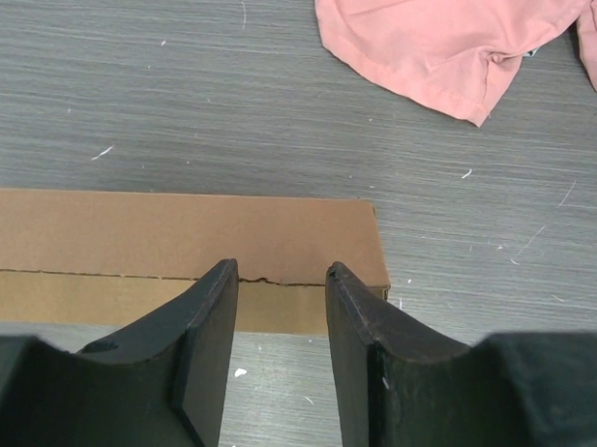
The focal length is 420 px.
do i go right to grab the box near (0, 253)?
No.
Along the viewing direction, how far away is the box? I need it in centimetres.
18.4
